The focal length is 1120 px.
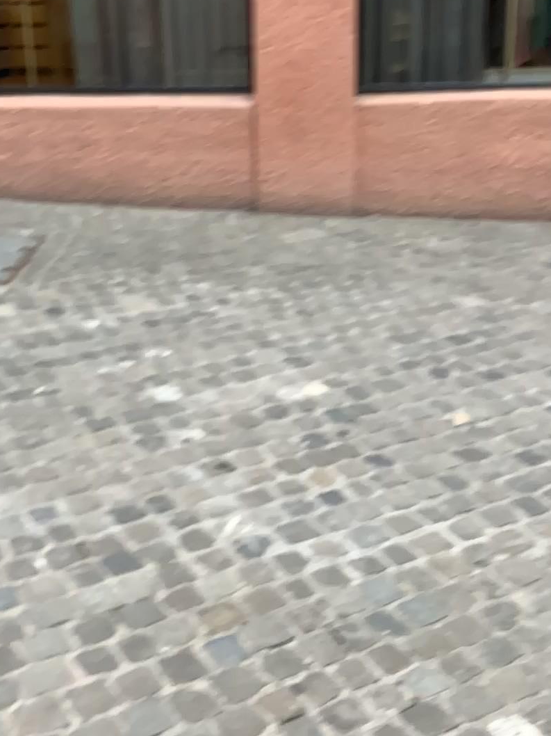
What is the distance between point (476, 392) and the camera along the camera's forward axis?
139 inches

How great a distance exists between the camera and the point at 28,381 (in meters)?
3.58

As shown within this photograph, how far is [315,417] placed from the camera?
3.37 meters

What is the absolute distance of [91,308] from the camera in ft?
13.8

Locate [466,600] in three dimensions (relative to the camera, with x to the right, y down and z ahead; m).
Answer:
(0.44, 0.53, 2.54)

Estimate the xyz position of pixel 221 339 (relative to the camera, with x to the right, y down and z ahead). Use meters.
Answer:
(-0.19, -0.10, 3.92)

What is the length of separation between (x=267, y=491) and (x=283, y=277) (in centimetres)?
174

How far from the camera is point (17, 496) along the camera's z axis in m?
2.93

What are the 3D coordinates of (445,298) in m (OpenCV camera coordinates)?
(0.66, -0.27, 4.34)

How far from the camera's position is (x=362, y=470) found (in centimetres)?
309

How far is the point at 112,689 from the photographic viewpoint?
2255mm

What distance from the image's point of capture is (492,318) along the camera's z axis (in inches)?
162

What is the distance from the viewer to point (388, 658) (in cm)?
235
